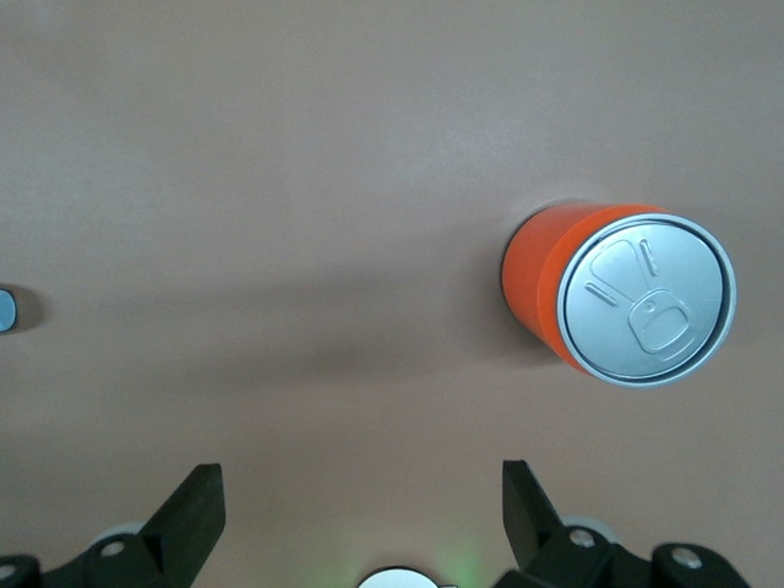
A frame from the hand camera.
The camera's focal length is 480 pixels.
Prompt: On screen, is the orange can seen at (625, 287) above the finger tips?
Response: yes

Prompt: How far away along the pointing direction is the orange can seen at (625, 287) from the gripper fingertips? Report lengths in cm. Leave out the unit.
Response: 27.2

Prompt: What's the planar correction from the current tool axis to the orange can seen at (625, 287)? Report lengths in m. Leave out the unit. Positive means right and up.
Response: 0.224, 0.036

